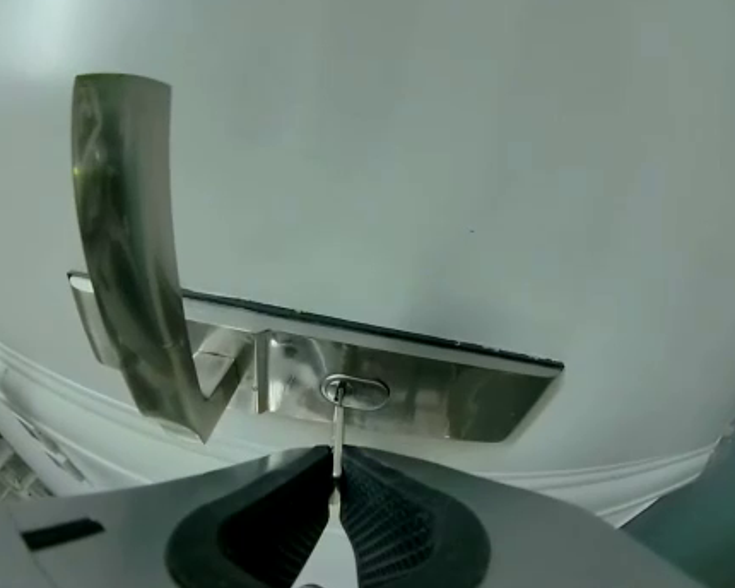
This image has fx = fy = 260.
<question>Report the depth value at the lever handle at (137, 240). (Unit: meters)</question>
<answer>0.058 meters</answer>
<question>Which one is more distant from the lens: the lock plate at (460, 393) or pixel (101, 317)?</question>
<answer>the lock plate at (460, 393)</answer>
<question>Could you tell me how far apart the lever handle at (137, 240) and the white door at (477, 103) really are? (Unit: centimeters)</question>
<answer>12.9 centimeters</answer>
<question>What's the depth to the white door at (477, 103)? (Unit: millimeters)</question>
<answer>91 millimeters</answer>
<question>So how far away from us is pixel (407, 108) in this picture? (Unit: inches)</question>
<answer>3.6 inches</answer>
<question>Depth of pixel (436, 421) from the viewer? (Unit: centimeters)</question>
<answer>14.5 centimeters</answer>
